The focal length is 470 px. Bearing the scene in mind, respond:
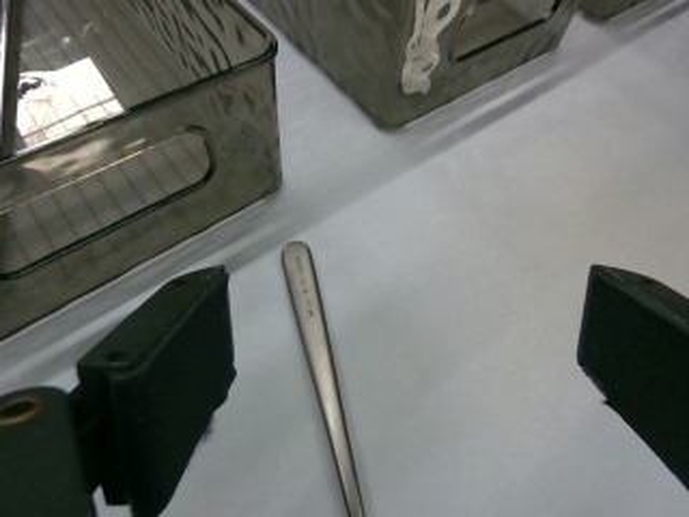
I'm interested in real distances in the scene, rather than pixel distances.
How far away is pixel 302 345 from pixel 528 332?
95 millimetres

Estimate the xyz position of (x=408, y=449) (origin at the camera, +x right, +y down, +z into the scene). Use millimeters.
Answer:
(23, 69, 169)

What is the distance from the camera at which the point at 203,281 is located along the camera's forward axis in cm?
9.1

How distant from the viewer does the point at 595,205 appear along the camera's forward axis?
23.0cm

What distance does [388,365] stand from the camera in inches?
7.27

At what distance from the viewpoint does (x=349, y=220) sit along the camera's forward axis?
8.63 inches

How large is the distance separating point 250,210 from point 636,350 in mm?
174

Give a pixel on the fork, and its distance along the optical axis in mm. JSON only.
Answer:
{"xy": [319, 373], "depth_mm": 181}

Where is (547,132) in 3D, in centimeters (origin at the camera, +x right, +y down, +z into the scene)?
(11.4, -7.1, 25.5)

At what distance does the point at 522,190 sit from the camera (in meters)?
0.23

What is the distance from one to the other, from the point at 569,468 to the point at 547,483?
0.01 m

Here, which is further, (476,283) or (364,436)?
(476,283)

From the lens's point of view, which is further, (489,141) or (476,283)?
(489,141)

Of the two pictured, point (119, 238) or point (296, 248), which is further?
point (296, 248)

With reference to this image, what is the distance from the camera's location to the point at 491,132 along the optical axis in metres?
0.25

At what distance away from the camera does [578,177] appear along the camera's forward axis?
0.787ft

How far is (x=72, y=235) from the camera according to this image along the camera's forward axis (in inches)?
8.10

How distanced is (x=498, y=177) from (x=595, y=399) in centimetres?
11.5
